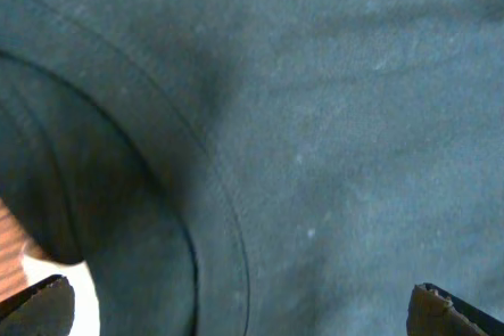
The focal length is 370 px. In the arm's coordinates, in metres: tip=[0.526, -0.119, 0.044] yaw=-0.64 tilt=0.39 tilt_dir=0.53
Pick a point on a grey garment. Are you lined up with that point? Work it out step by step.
Grey garment: at (354, 103)
Going straight down, the gripper lands at: (220, 241)
Offset right in the picture ≈ 0.052 m
Offset up in the picture ≈ 0.054 m
Picture right, in the arm's axes = (cos(yaw), sin(yaw)) = (cos(-0.64), sin(-0.64)) = (0.802, -0.597)
Picture up, in the arm's axes = (-sin(yaw), cos(yaw)) = (0.597, 0.802)
Move = offset right × picture right + offset up × picture up = 0.052 × (0.802, -0.597) + 0.054 × (0.597, 0.802) = (0.074, 0.012) m
Target = tip + move = (0.526, -0.119) + (0.074, 0.012) = (0.600, -0.107) m
Length of the move = √(0.074² + 0.012²) = 0.075 m
Lined up (within 0.02 m)? 0.075 ≥ 0.02, so no
